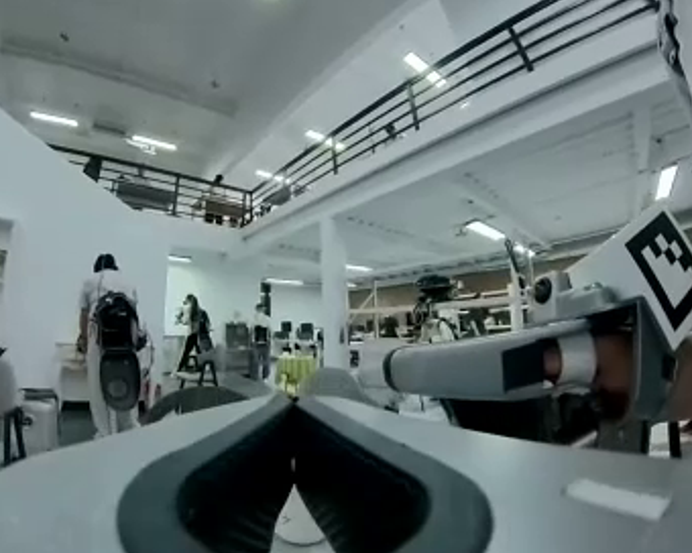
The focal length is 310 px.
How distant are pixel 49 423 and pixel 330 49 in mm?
6130

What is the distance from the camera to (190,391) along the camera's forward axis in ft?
4.665

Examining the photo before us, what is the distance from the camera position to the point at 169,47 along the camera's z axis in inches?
161.73

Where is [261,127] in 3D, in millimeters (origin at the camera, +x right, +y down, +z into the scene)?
(-1816, -3360, 6194)

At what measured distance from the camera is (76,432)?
6.132ft

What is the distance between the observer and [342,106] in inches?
251.10

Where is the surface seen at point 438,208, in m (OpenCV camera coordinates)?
(1.319, -0.940, 4.275)

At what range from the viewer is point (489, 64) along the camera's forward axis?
8.712 ft

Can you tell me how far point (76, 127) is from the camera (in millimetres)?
5063

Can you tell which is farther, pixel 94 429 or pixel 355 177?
pixel 355 177

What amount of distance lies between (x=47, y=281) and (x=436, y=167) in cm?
400.9

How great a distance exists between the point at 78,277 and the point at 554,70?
476.5 cm

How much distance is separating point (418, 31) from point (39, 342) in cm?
712.1

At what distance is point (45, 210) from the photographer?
7.016ft

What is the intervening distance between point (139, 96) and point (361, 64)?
478.4 centimetres

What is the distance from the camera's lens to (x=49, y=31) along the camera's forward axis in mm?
2841

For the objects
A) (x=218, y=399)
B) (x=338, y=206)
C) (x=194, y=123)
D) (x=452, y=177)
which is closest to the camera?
(x=218, y=399)

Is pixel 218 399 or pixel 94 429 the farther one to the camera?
pixel 94 429

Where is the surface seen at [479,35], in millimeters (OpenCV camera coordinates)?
(1552, -2532, 2708)

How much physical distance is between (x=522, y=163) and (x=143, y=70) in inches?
263.10

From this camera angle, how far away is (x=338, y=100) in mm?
6180

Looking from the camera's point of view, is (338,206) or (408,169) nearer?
(408,169)

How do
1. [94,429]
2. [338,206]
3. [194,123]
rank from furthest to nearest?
[194,123] > [338,206] > [94,429]
